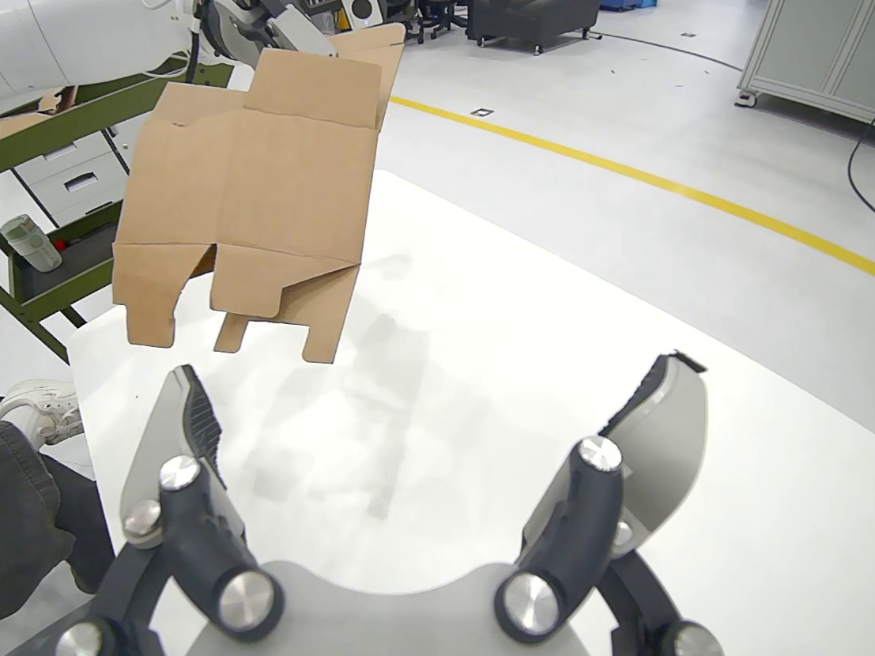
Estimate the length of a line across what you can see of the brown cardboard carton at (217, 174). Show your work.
Physical span ≈ 13.9 cm
Opposite edges: (134, 158), (368, 204)
Span in the image = √((368 - 134)² + (204 - 158)²) = 238 px
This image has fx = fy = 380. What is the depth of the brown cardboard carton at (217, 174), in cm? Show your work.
Depth = focal length · physical span / span in the image = 380 · 13.9 / 238 = 22.2 cm
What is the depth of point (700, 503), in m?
0.295
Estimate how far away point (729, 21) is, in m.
3.434
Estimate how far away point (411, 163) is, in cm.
206.8
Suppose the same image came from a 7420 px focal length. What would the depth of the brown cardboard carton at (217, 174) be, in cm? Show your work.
Depth = focal length · physical span / span in the image = 7420 · 13.9 / 238 = 433.4 cm
